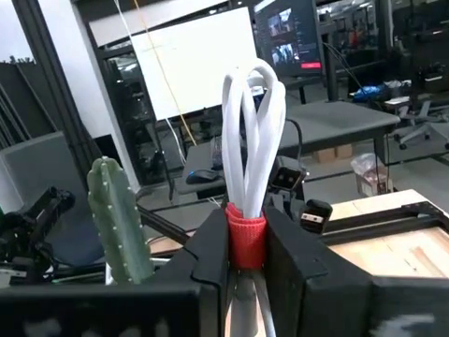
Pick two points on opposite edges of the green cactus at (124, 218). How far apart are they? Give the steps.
Real size ~ 6.4 cm
Endpoints: (96, 225), (140, 215)
Apparent size = sqrt((140 - 96)**2 + (225 - 215)**2) = 45 px
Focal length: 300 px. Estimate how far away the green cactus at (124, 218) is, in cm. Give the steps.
Distance = focal length * real size / apparent size = 300 * 6.4 / 45 = 42.7 cm
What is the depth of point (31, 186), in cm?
178.6
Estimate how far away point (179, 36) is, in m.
3.200
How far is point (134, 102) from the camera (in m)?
3.635
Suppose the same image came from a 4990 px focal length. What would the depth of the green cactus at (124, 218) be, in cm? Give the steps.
Distance = focal length * real size / apparent size = 4990 * 6.4 / 45 = 709.7 cm
